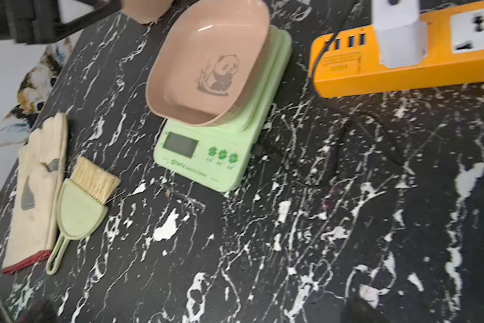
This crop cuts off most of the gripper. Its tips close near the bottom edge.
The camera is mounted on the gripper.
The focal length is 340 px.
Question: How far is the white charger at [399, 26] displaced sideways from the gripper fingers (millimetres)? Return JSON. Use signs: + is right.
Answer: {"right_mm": 137}

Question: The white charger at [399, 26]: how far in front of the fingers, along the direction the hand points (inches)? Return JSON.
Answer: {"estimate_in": 7.0}

